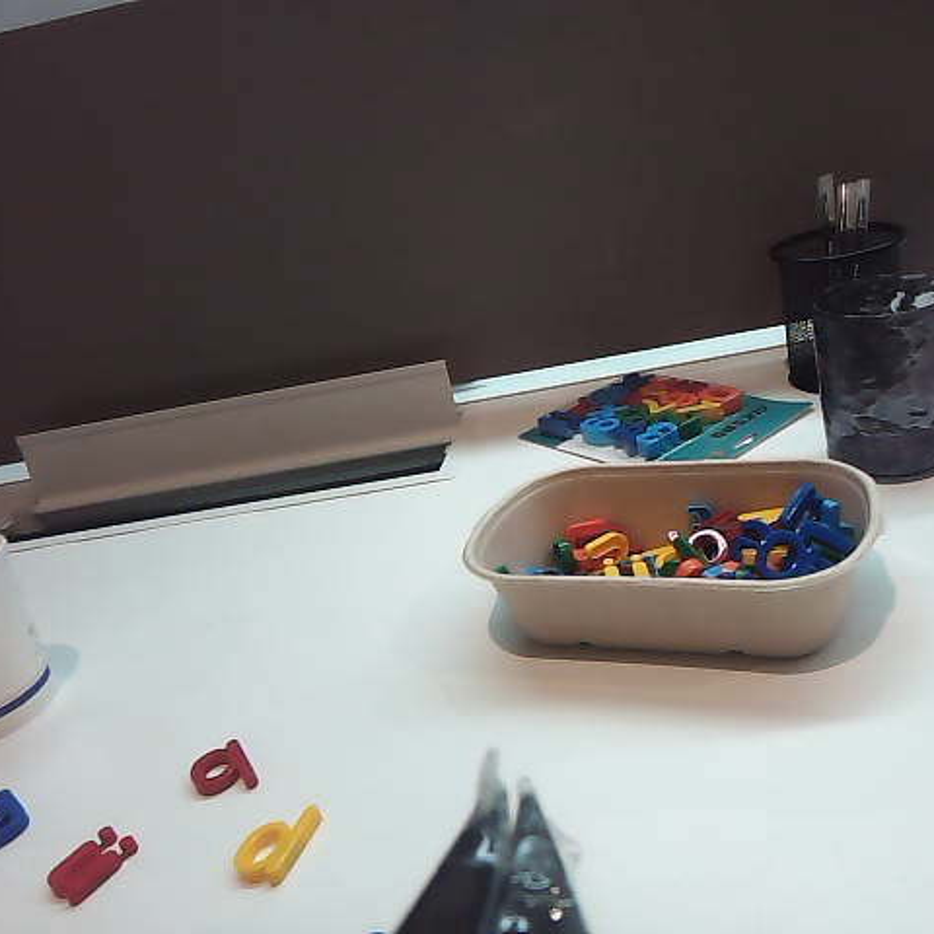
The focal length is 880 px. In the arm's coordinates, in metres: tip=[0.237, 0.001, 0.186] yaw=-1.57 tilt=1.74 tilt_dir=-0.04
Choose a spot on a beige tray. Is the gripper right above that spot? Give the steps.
Beige tray: pixel (678, 619)
Where the gripper would land: below the picture
Error right in the picture ≈ 0.014 m
Error up in the picture ≈ 0.244 m
Picture right, in the arm's axes = (cos(yaw), sin(yaw)) = (cos(-1.57), sin(-1.57)) = (0.001, -1.000)
Picture up, in the arm's axes = (-sin(yaw), cos(yaw)) = (1.000, 0.001)
Move = error right × picture right + error up × picture up = 0.014 × (0.001, -1.000) + 0.244 × (1.000, 0.001) = (0.244, -0.014) m
Goal = tip + move = (0.237, 0.001) + (0.244, -0.014) = (0.481, -0.013) m
Distance to move = √(0.244² + (-0.014)²) = 0.244 m
Lined up (within 0.02 m)? 0.244 ≥ 0.02, so no
